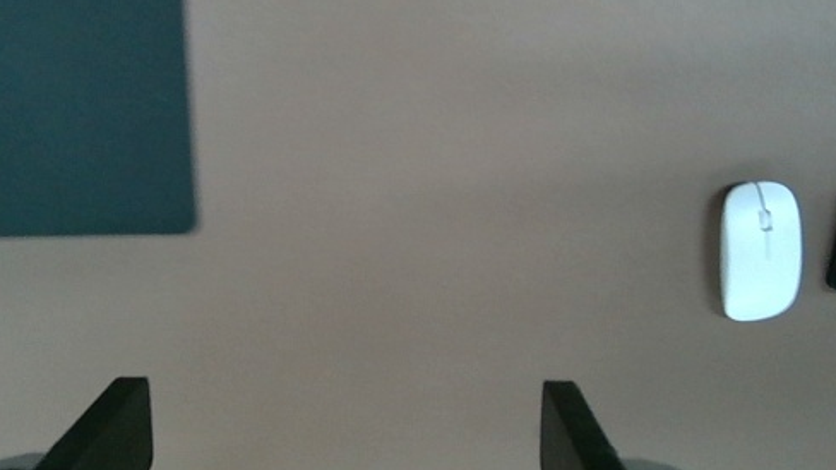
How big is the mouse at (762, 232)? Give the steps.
True size ≈ 10.7 cm
Opposite edges: (762, 182), (762, 318)
Size in pixels = 318 − 182 = 136 px
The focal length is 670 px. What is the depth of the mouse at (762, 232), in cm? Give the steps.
Distance = focal length × true size ÷ size in pixels = 670 × 10.7 ÷ 136 = 52.7 cm
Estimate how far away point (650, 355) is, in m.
0.537
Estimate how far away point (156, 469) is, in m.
0.530
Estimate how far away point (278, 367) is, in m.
0.519
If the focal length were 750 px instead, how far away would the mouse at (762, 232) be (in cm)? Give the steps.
Distance = focal length × true size ÷ size in pixels = 750 × 10.7 ÷ 136 = 59.0 cm
